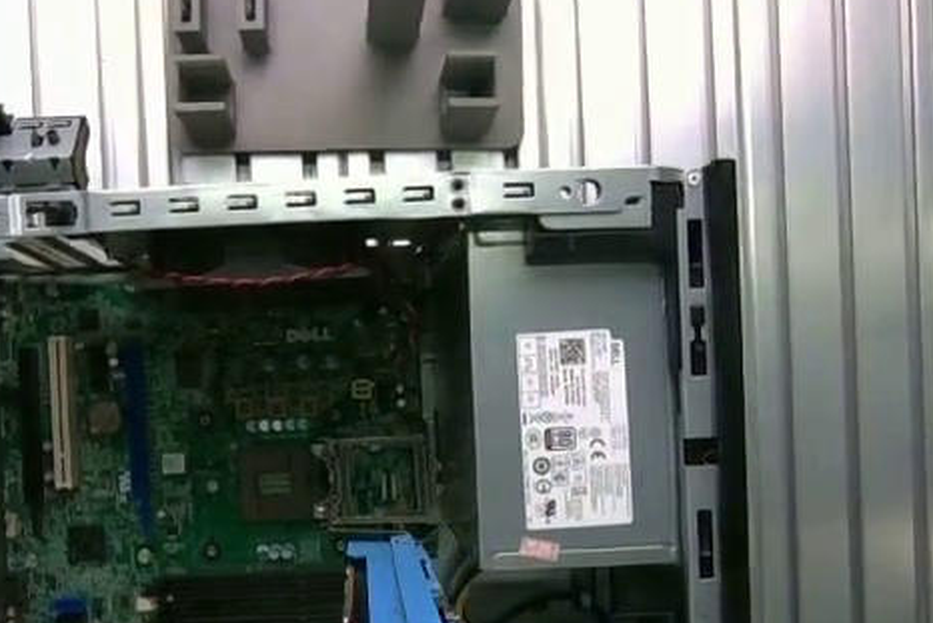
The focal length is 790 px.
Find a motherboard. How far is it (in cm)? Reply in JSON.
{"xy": [205, 437], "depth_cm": 45.4}
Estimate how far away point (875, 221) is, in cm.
47.2
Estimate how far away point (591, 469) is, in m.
0.313
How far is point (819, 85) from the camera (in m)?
0.471
